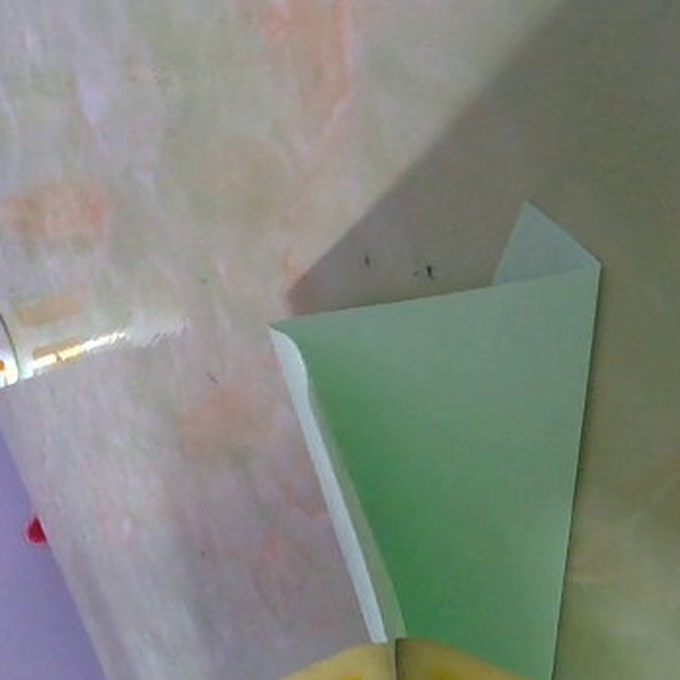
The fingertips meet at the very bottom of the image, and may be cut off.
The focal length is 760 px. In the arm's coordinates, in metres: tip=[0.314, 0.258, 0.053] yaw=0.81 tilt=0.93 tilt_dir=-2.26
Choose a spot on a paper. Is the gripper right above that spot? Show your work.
Paper: at (439, 408)
Spot straight below the gripper: (606, 544)
Error right in the picture ≈ -0.021 m
Error up in the picture ≈ 0.020 m
Picture right, in the arm's axes = (cos(yaw), sin(yaw)) = (cos(0.81), sin(0.81)) = (0.689, 0.724)
Picture up, in the arm's axes = (-sin(yaw), cos(yaw)) = (-0.724, 0.689)
Move = error right * picture right + error up * picture up = -0.021 * (0.689, 0.724) + 0.020 * (-0.724, 0.689) = (-0.029, -0.001) m
New position = tip + move = (0.314, 0.258) + (-0.029, -0.001) = (0.285, 0.257) m
Length of the move = sqrt((-0.029)^2 + (-0.001)^2) = 0.029 m
Lined up (within 0.02 m)? 0.029 >= 0.02, so no
